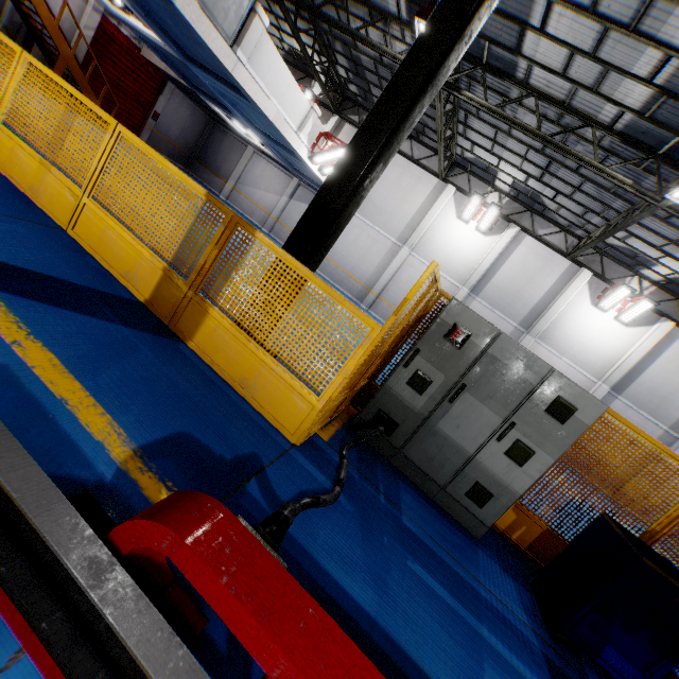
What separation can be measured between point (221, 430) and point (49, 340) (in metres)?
1.47

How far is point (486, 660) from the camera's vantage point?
261 centimetres

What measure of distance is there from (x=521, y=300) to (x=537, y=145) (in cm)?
733

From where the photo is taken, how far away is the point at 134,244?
13.1ft

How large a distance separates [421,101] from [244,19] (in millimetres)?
7216

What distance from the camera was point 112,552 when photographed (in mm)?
1412

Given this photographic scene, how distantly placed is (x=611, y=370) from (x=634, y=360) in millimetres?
1037

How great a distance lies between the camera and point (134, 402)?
2600 mm

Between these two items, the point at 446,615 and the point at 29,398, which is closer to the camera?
the point at 29,398

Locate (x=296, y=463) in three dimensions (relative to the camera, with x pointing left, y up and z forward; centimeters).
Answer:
(41, -118, 323)

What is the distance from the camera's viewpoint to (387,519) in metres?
3.38

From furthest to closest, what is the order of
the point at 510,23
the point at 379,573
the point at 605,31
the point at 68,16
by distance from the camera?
the point at 68,16, the point at 510,23, the point at 605,31, the point at 379,573

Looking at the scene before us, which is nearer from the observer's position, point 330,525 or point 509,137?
point 330,525

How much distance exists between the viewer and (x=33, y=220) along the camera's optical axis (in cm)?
404

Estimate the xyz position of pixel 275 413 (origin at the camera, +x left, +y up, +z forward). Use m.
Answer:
(0.67, -0.77, 3.54)

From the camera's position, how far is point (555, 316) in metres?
16.8

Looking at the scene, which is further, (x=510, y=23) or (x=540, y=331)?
(x=540, y=331)

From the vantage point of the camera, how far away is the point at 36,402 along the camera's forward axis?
2102 mm

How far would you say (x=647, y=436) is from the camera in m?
4.21

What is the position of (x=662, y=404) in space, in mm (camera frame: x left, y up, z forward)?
(-15024, -3034, 15789)

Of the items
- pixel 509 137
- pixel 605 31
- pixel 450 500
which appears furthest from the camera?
pixel 509 137

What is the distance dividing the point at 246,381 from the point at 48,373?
1.66 m

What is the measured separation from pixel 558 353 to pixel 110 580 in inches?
774
